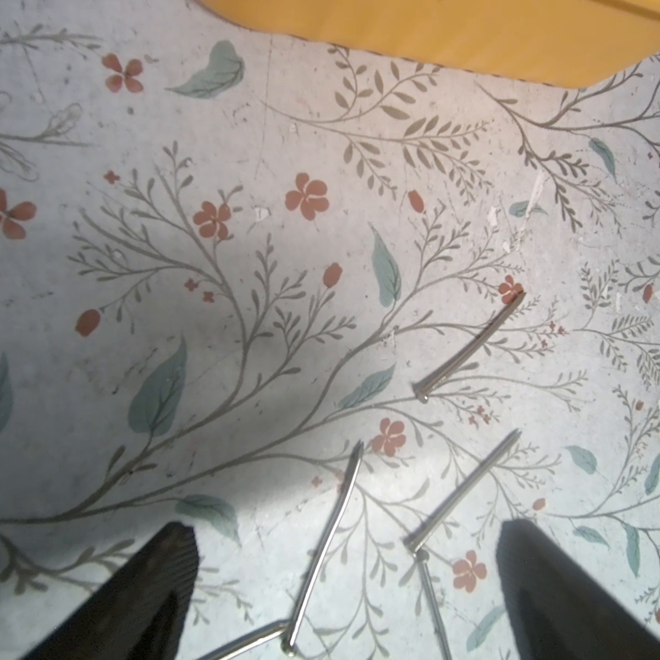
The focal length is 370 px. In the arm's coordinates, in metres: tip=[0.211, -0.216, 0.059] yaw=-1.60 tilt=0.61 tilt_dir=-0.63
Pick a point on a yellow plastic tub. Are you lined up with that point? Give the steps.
Yellow plastic tub: at (558, 42)
Going straight down, the gripper lands at: (297, 477)
Offset right in the image ≈ 0.094 m
Offset up in the image ≈ 0.156 m
Image right, in the arm's axes = (cos(yaw), sin(yaw)) = (cos(-1.60), sin(-1.60)) = (-0.029, -1.000)
Image up, in the arm's axes = (-sin(yaw), cos(yaw)) = (1.000, -0.029)
Move = offset right × image right + offset up × image up = 0.094 × (-0.029, -1.000) + 0.156 × (1.000, -0.029) = (0.153, -0.099) m
Target = tip + move = (0.211, -0.216) + (0.153, -0.099) = (0.364, -0.315) m
Length of the move = √(0.153² + (-0.099)²) = 0.182 m
Lined up (within 0.02 m)? 0.182 ≥ 0.02, so no
